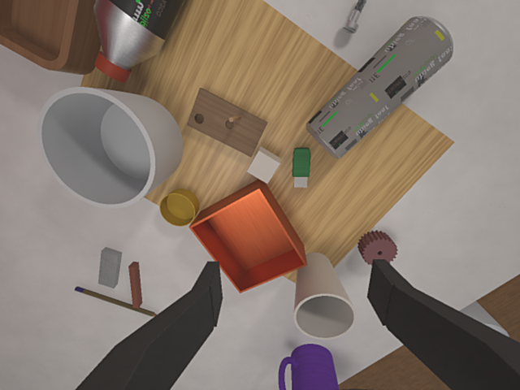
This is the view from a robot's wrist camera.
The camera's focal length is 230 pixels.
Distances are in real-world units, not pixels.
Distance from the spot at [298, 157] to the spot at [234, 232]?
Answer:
approx. 14.1 cm
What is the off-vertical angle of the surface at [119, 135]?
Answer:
approx. 90 degrees
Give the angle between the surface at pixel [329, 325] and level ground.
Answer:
approx. 83 degrees
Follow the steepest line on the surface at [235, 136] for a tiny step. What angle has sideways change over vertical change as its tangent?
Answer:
approx. 90 degrees
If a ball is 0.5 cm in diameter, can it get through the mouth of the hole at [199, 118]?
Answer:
yep
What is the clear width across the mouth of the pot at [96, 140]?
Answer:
approx. 10.8 cm
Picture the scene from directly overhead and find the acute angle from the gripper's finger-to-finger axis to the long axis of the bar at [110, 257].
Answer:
approx. 69 degrees
